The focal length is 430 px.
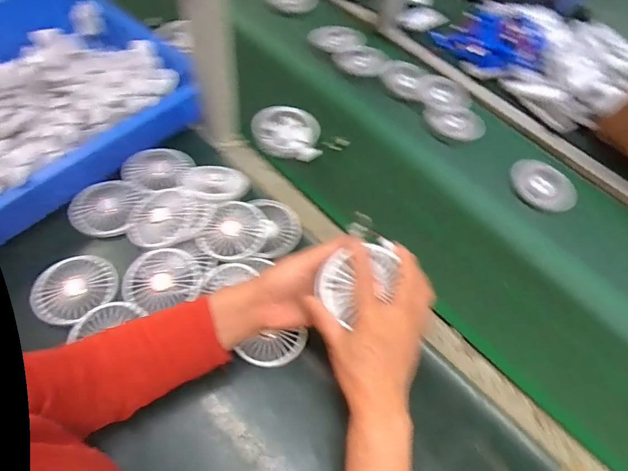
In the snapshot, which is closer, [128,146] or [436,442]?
[436,442]

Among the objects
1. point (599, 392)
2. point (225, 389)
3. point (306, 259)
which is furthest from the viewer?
point (599, 392)

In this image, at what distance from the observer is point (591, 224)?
67.7 cm

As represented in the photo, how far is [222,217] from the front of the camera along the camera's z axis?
57.2 cm

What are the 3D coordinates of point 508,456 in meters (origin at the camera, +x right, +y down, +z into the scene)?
(0.213, 0.242, 0.471)

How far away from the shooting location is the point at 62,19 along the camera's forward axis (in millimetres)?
689

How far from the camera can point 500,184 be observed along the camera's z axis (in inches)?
27.52

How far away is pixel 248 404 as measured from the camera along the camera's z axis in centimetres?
49.2

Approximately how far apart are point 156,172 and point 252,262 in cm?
19.8

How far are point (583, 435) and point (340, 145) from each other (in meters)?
0.52

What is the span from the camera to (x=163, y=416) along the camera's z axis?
1.548 ft

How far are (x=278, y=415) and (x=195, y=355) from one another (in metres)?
0.12

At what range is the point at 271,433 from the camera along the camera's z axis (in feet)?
1.57

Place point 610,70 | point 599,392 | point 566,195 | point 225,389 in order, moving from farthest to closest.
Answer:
point 610,70 → point 566,195 → point 599,392 → point 225,389

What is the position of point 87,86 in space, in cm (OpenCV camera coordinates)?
(-31.6, -20.8, 60.4)

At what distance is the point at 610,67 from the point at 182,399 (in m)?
0.89

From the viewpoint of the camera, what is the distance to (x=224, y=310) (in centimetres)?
43.8

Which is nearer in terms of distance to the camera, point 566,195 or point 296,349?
point 296,349

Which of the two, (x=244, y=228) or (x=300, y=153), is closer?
(x=244, y=228)

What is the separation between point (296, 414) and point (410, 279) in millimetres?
206

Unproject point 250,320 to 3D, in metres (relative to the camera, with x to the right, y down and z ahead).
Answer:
(-0.065, 0.087, 0.442)

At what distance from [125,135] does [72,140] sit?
63 mm

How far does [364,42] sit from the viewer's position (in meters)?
0.85
